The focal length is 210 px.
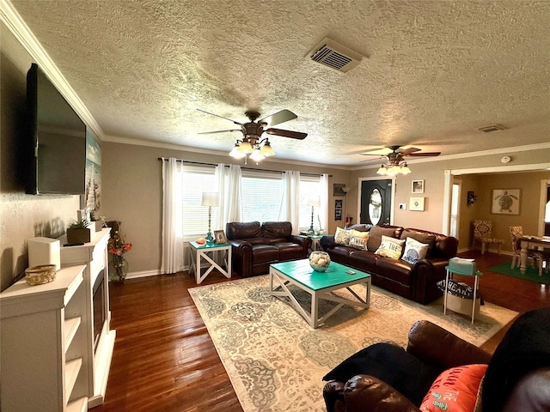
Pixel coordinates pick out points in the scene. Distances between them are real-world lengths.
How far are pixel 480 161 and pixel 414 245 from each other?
2.26 metres

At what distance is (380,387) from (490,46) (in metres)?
1.97

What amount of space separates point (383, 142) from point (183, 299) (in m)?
3.99

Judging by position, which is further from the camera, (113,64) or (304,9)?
(113,64)

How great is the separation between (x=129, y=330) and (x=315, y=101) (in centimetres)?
313

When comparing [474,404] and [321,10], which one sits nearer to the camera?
[474,404]

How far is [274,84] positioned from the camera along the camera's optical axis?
179 cm

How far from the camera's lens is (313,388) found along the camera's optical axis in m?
1.67

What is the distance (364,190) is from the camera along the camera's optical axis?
20.2 feet

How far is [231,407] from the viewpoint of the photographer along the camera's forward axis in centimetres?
152

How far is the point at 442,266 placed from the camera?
122 inches

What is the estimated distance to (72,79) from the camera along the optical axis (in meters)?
1.77

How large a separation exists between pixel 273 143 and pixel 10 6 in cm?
302

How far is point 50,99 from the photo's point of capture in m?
1.27

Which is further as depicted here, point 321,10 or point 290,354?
point 290,354

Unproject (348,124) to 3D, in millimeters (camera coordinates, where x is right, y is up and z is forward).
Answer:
(952, 1052, 2771)

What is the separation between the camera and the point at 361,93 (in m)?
1.93

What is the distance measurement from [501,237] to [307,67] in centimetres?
807

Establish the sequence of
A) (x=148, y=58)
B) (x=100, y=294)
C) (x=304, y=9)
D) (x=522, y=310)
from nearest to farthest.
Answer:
(x=304, y=9) < (x=148, y=58) < (x=100, y=294) < (x=522, y=310)

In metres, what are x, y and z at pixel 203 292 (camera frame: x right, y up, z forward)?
(-1.11, -1.34, 3.31)

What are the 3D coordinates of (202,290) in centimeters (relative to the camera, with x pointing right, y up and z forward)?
(-114, -133, 337)

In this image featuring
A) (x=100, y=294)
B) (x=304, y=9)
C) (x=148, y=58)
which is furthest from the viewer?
(x=100, y=294)

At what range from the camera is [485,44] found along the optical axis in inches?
49.5
